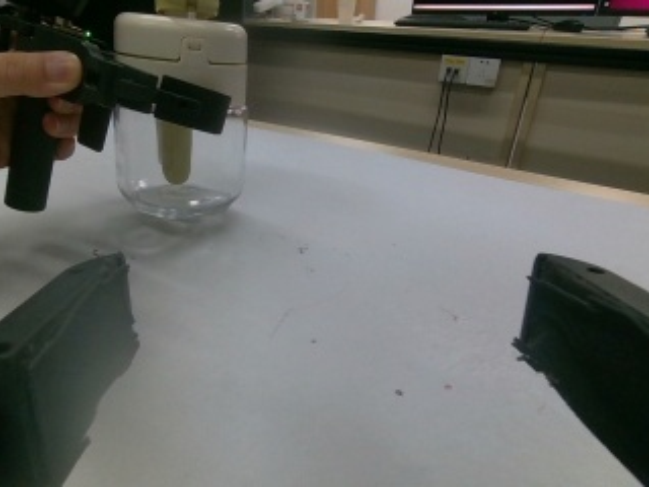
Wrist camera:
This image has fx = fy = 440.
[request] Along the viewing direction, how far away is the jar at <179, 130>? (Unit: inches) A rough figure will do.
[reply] 10 inches
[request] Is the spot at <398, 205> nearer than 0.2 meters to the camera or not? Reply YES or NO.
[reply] NO
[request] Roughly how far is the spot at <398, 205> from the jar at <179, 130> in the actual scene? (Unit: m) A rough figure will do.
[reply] 0.18 meters
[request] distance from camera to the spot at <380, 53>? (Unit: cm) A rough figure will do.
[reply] 149 centimeters
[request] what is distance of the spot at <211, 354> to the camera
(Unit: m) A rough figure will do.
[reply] 0.20 meters
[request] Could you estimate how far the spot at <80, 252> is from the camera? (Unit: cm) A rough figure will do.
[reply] 27 centimeters
